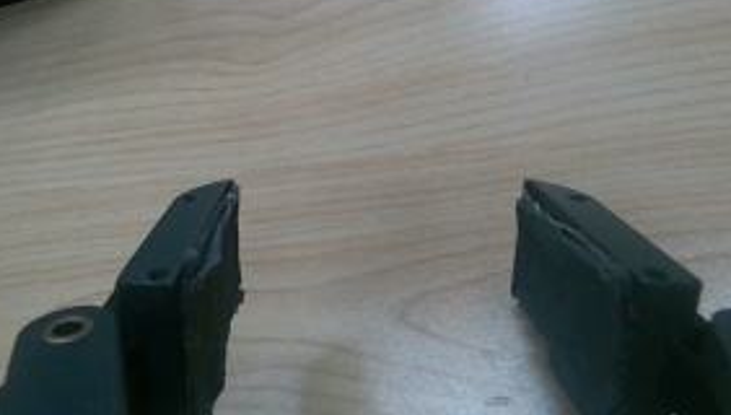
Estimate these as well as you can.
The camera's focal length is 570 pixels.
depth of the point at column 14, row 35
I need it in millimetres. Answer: Its depth is about 265 mm.
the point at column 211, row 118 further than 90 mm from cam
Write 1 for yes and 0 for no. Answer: 1
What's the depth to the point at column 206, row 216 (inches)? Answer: Close to 3.4 in.
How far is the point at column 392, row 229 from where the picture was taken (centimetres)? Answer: It's about 13.7 cm away.
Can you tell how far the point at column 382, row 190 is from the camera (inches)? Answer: Roughly 5.7 in from the viewpoint.
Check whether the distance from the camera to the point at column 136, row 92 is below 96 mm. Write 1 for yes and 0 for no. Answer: 0
